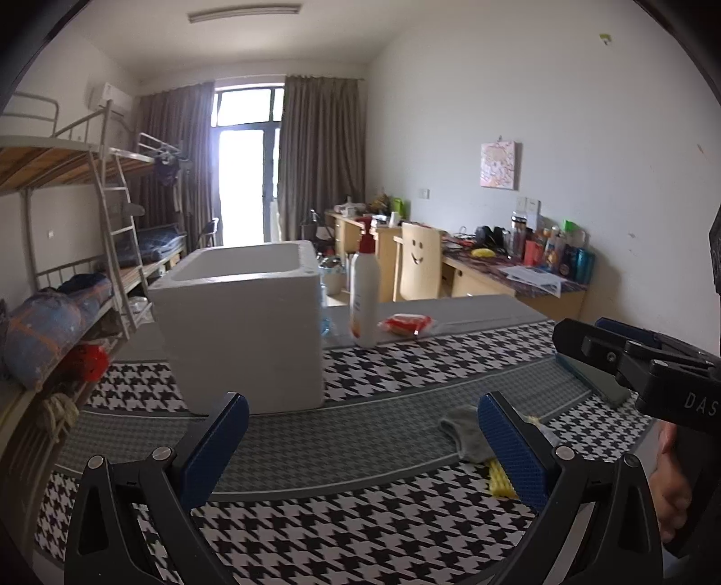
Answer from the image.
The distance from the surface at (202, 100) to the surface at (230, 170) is 1.17m.
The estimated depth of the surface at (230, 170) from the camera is 3.08m.
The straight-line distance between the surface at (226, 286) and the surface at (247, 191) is 3.78m.
